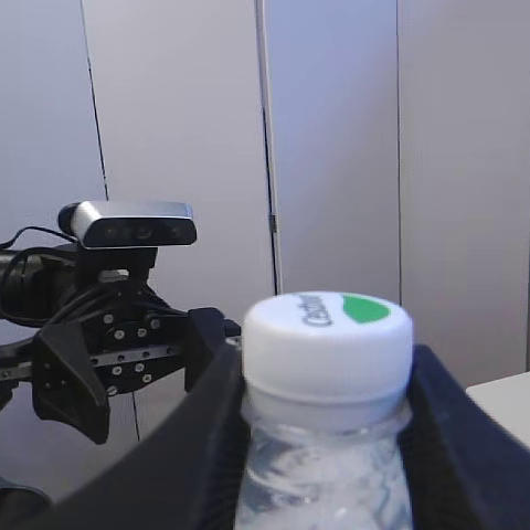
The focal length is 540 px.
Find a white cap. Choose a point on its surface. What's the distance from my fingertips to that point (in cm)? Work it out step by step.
Where the fingertips would meet: pixel (322, 357), depth ≈ 12.1 cm
White cap: pixel (327, 364), depth ≈ 8.9 cm
Ahead = object depth − fingertip depth = 8.9 − 12.1 = -3.2 cm
Right of the fingertips ≈ 0.1 cm
Down from the fingertips ≈ -0.6 cm
Total distance = √(ahead² + right² + down²) = √((-3.2)² + 0.1² + (-0.6)²) = 3.3 cm
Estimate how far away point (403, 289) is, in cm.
166.0
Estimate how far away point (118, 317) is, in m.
0.392
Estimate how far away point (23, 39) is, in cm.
116.4
